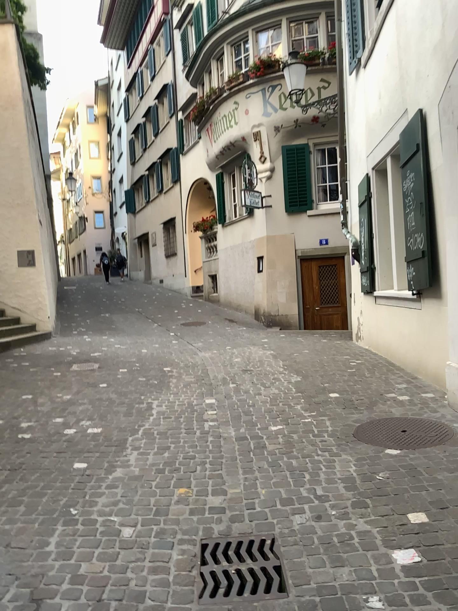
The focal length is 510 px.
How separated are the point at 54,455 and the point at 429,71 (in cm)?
428

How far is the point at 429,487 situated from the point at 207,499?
1241 millimetres

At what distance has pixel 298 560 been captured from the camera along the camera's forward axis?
225 cm

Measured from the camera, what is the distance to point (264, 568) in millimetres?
2229

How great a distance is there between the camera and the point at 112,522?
2.61m

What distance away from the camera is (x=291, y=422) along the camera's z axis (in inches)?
163

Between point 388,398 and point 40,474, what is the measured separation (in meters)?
2.98

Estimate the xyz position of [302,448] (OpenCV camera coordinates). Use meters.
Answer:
(0.53, 1.05, 3.57)

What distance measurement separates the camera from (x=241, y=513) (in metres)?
2.72

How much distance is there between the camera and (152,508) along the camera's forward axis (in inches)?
109

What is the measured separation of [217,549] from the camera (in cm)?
240

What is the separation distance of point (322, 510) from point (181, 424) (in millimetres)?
1724

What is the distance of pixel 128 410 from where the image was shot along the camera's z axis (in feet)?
15.1

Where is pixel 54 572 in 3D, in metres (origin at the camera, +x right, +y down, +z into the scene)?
(-0.75, 1.18, 2.19)

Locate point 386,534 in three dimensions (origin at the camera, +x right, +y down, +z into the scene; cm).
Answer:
(75, 112, 241)

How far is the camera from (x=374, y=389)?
16.1 ft
